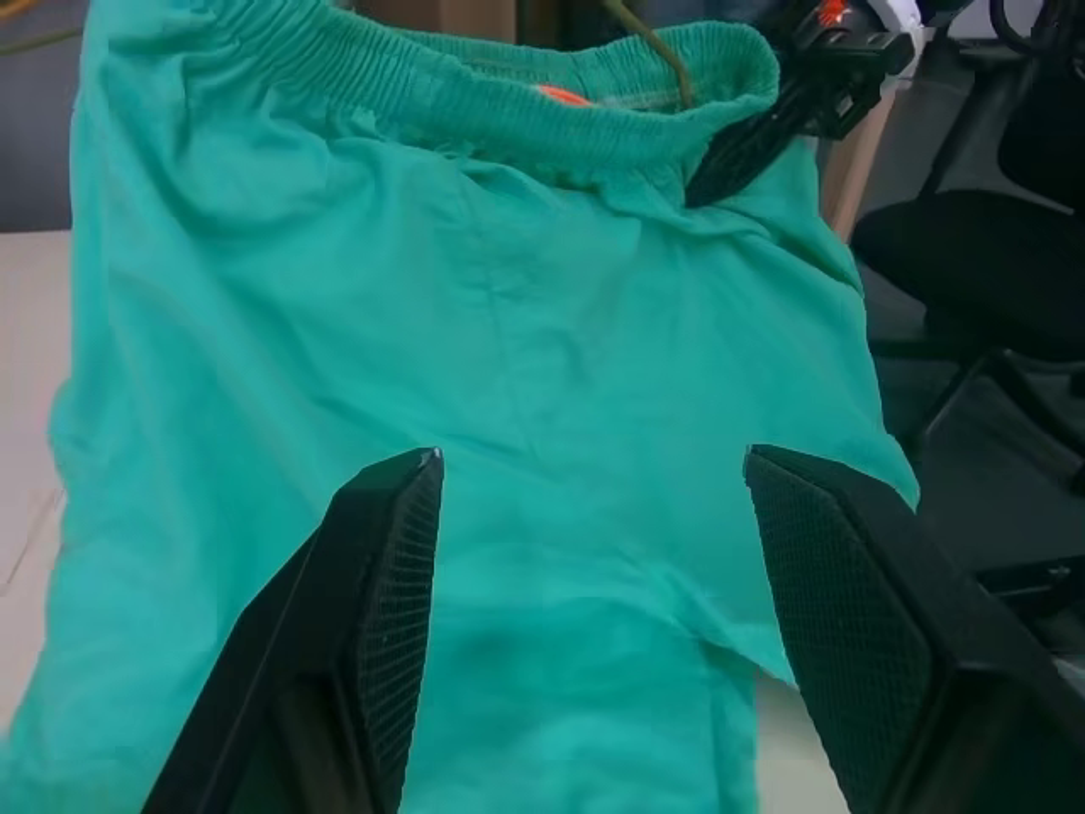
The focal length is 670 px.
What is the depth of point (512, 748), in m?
0.210
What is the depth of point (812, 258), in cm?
29.4
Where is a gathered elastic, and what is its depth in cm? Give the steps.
Location: (446, 89)
Edge pixels: (266, 76), (770, 104)
Span in pixels = √((770 − 266)² + (104 − 76)²) = 505 px
True span ≈ 18.4 cm
Distance = focal length × true span ÷ span in pixels = 670 × 18.4 ÷ 505 = 24.4 cm
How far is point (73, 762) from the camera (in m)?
0.178
